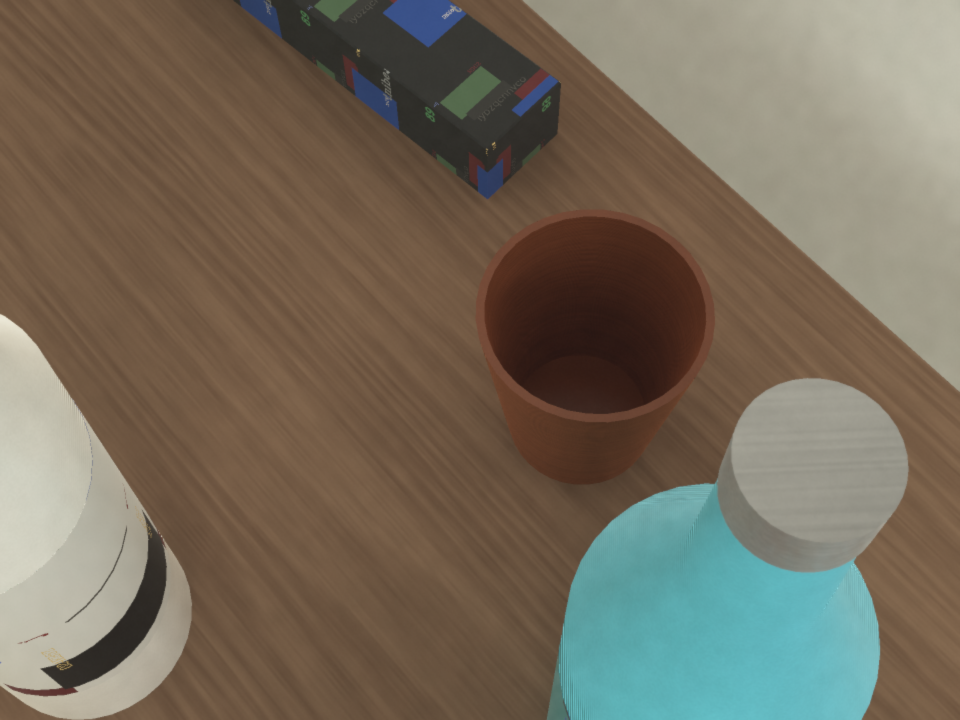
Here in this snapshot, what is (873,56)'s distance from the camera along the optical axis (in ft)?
2.324

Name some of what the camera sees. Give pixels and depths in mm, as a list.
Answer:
- bottle [742, 576]: 269 mm

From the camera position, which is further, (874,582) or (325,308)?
(325,308)

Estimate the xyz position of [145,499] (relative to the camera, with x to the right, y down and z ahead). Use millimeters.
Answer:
(-130, 54, 562)

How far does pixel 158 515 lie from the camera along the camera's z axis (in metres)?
0.560

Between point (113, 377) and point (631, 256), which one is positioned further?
point (113, 377)

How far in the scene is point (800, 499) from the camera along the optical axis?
0.243 meters

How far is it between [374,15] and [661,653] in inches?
14.75

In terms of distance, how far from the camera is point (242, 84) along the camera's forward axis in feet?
2.118

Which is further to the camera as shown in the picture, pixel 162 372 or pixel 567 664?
pixel 162 372

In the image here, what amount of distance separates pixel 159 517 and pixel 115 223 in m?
0.135

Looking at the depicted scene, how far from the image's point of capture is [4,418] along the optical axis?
35.7 centimetres

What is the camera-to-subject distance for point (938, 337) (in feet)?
2.690

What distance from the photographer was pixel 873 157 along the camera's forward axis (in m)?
0.761

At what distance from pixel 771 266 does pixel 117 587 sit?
0.302 m

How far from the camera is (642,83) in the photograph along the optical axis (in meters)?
0.905

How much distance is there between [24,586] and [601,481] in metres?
0.240

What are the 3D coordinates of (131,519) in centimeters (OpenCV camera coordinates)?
(-10.9, 5.0, 45.3)
